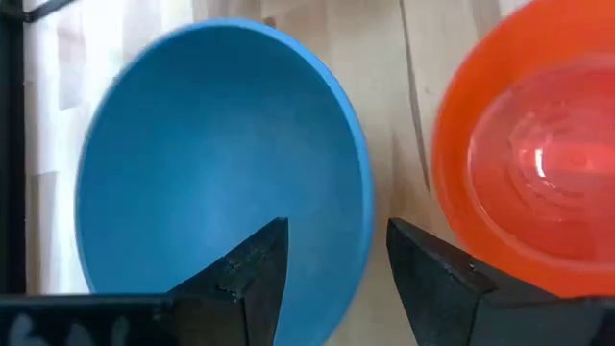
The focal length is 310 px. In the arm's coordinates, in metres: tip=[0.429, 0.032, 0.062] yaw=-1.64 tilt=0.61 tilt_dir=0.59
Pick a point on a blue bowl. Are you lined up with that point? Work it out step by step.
Blue bowl: pixel (221, 164)
Spot straight below the gripper: (376, 225)
Gap right in the image ≈ -0.091 m
Gap up in the image ≈ 0.037 m
Image right, in the arm's axes = (cos(yaw), sin(yaw)) = (cos(-1.64), sin(-1.64)) = (-0.069, -0.998)
Image up, in the arm's axes = (-sin(yaw), cos(yaw)) = (0.998, -0.069)
Move = gap right · image right + gap up · image up = -0.091 · (-0.069, -0.998) + 0.037 · (0.998, -0.069) = (0.043, 0.088) m
Target = tip + move = (0.429, 0.032) + (0.043, 0.088) = (0.472, 0.120) m
Length of the move = √(0.043² + 0.088²) = 0.098 m
Lined up (within 0.02 m)? 0.098 ≥ 0.02, so no
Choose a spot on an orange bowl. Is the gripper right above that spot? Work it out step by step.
Orange bowl: pixel (528, 173)
Spot straight below the gripper: (376, 225)
Gap right in the image ≈ 0.071 m
Gap up in the image ≈ 0.024 m
Image right, in the arm's axes = (cos(yaw), sin(yaw)) = (cos(-1.64), sin(-1.64)) = (-0.069, -0.998)
Image up, in the arm's axes = (-sin(yaw), cos(yaw)) = (0.998, -0.069)
Move = gap right · image right + gap up · image up = 0.071 · (-0.069, -0.998) + 0.024 · (0.998, -0.069) = (0.019, -0.073) m
Target = tip + move = (0.429, 0.032) + (0.019, -0.073) = (0.448, -0.041) m
Length of the move = √(0.019² + (-0.073)²) = 0.075 m
Lined up (within 0.02 m)? 0.075 ≥ 0.02, so no
